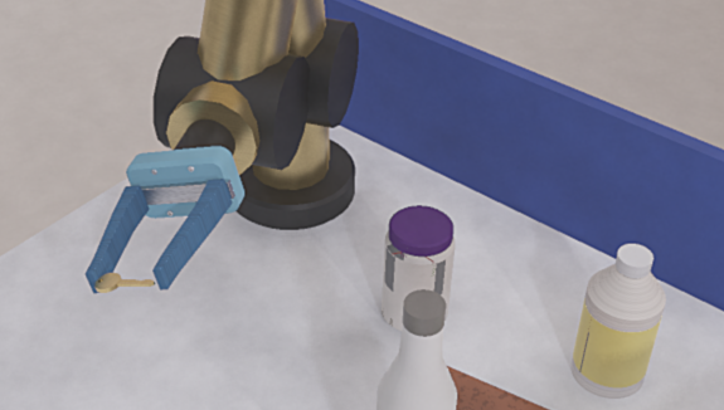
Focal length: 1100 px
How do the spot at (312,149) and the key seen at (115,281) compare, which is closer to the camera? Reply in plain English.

Comparing the spot at (312,149) with the key seen at (115,281), the nearer to the camera is the key seen at (115,281).

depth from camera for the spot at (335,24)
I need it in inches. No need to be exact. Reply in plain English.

The photo places the spot at (335,24) at a depth of 43 inches.

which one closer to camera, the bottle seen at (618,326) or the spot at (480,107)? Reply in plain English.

Of the bottle seen at (618,326) and the spot at (480,107), the one in front from the camera's view is the bottle seen at (618,326).

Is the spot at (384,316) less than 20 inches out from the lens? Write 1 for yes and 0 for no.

0

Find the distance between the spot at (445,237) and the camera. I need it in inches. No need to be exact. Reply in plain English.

The spot at (445,237) has a depth from the camera of 40 inches.

